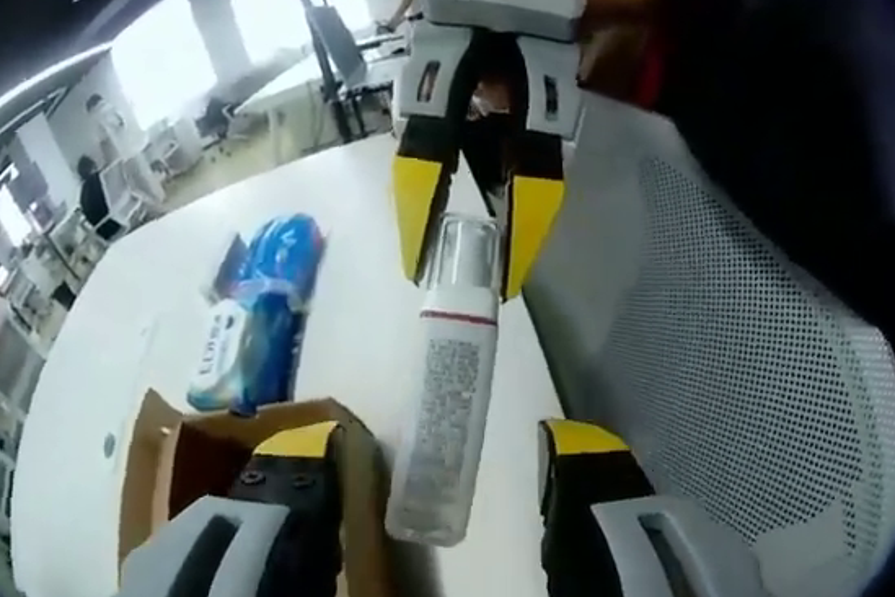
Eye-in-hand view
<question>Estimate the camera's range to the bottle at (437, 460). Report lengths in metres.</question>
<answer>0.095</answer>
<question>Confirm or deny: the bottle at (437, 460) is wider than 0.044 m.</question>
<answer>No.</answer>
